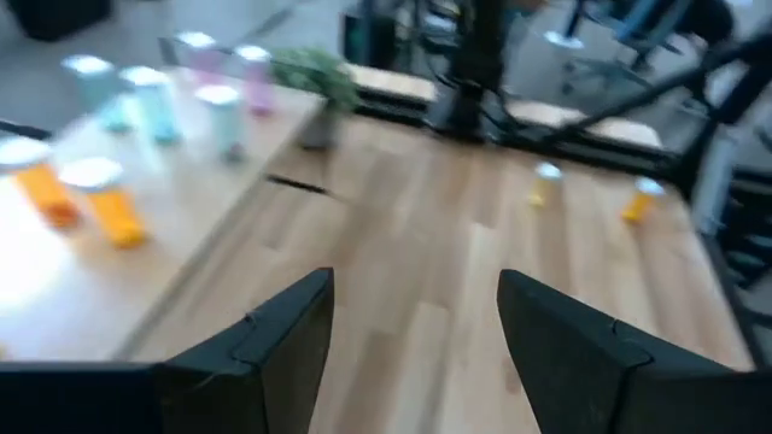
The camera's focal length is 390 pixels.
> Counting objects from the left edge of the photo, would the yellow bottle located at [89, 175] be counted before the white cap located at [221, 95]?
Yes.
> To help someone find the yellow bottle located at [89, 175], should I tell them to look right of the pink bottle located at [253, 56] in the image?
No.
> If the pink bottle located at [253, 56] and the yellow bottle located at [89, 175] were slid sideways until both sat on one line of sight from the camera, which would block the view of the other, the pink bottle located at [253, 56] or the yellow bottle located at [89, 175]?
The yellow bottle.
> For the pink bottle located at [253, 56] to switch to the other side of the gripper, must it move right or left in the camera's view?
Right.
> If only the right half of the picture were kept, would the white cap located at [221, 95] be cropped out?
Yes.
